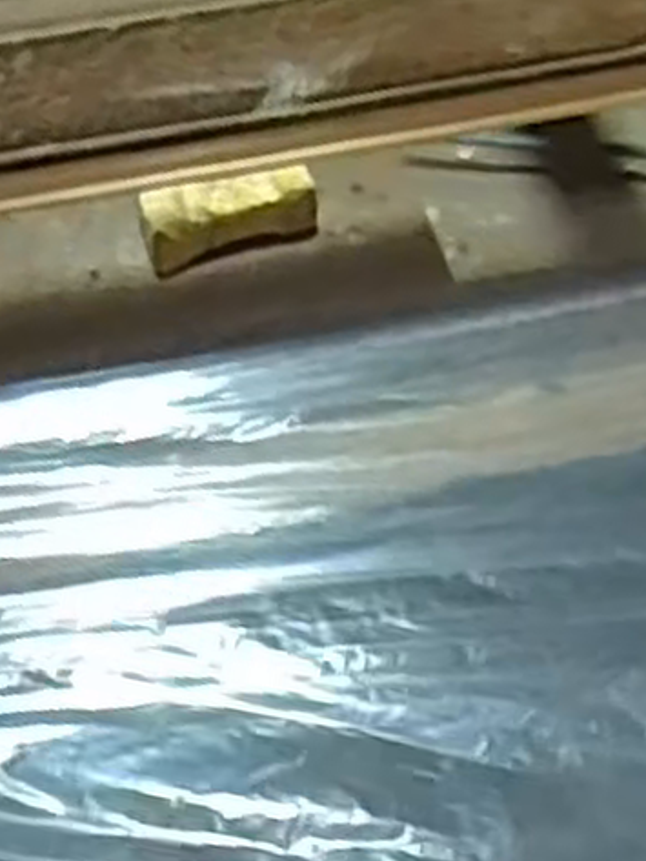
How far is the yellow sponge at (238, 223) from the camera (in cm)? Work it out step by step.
Edge pixels: (142, 237), (316, 193)
Physical size ≈ 5.0 cm
Size in pixels = √((316 - 142)² + (237 - 193)²) = 179 px
Focal length ≈ 1390 px
Depth = focal length · physical size / size in pixels = 1390 · 5.0 / 179 = 38.8 cm
